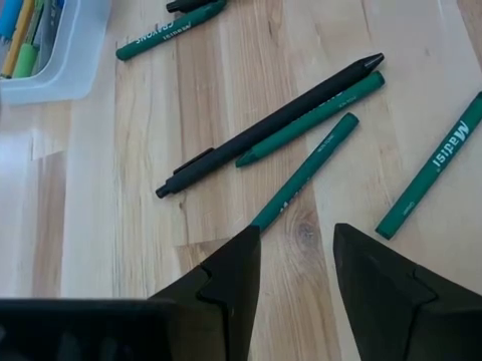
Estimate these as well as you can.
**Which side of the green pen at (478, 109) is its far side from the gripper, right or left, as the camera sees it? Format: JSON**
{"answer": "right"}

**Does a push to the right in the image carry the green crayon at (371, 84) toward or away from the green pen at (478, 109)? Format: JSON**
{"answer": "toward"}

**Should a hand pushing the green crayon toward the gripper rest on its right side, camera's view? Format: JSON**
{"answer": "yes"}

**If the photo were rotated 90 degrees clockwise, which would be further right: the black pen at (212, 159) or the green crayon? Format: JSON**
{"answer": "the green crayon"}

